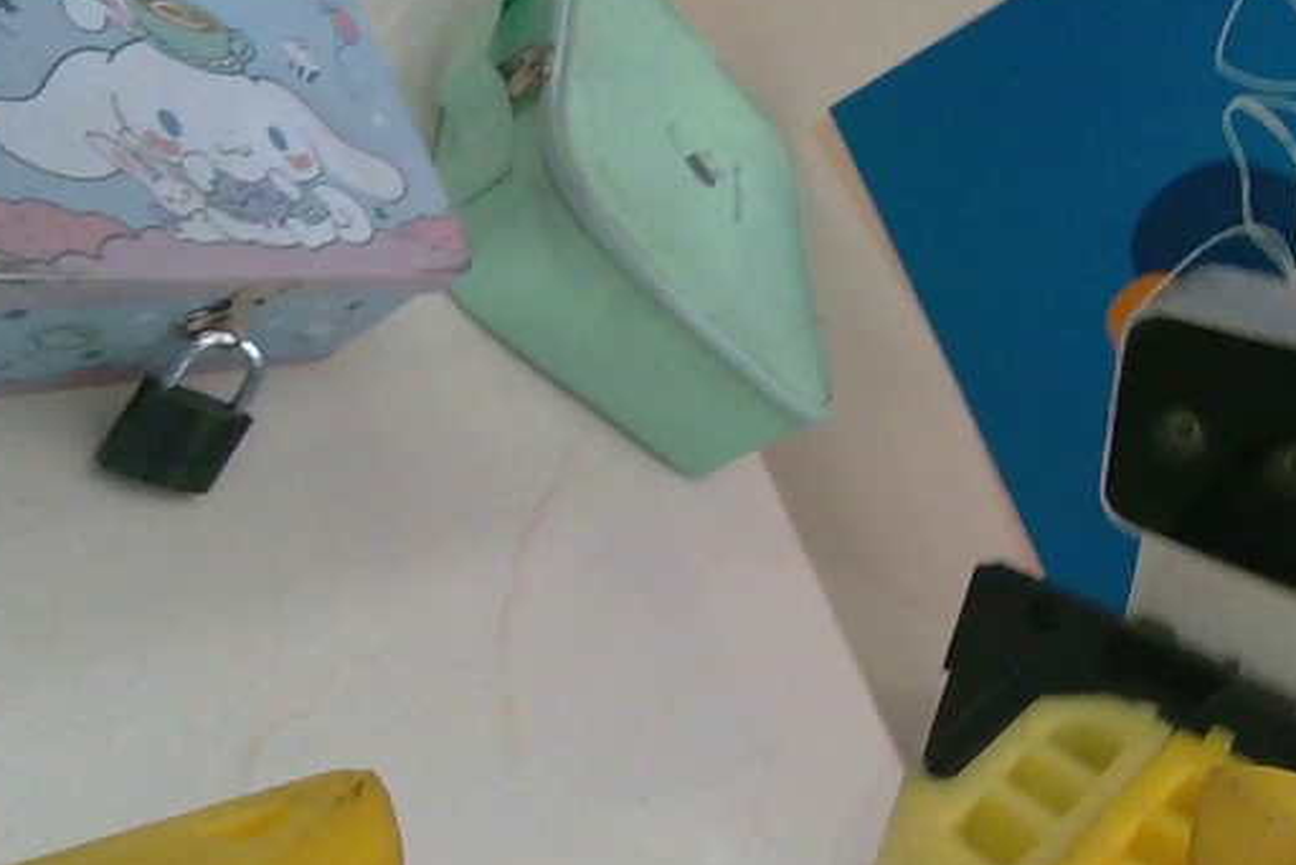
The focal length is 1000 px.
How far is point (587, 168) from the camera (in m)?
0.419
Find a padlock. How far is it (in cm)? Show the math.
Location: (176, 437)
Endpoints: (145, 483), (240, 333)
Size in pixels = sqrt((240 - 145)^2 + (483 - 333)^2) = 178 px
Actual size ≈ 5.1 cm
Depth = focal length * actual size / size in pixels = 1000 * 5.1 / 178 = 28.7 cm
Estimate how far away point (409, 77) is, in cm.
49.8
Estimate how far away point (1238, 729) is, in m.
0.151
